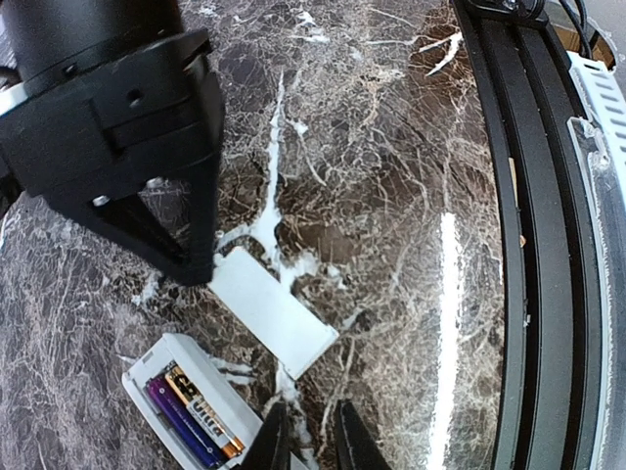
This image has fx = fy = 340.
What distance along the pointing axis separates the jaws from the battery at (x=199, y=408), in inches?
0.6 in
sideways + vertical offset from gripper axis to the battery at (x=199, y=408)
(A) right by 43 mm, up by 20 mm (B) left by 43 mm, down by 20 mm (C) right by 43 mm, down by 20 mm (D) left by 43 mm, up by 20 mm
B
